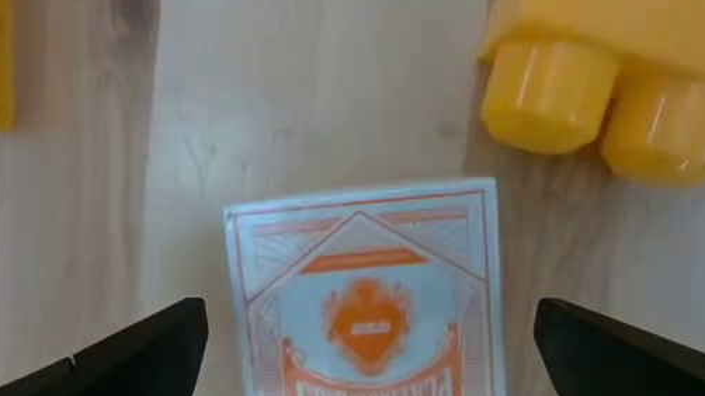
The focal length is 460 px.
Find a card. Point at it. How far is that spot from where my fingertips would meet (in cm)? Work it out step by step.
Where the fingertips would meet: at (376, 322), depth ≈ 11.0 cm
Card: at (364, 266), depth ≈ 11.5 cm
Forward = object depth - fingertip depth = 11.5 - 11.0 = 0.5 cm
Right of the fingertips ≈ -0.3 cm
Down from the fingertips ≈ -1.3 cm
Total distance = √(forward² + right² + down²) = √(0.5² + (-0.3)² + (-1.3)²) = 1.4 cm
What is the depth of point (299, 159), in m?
0.128
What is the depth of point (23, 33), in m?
0.125
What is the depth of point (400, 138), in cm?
12.7
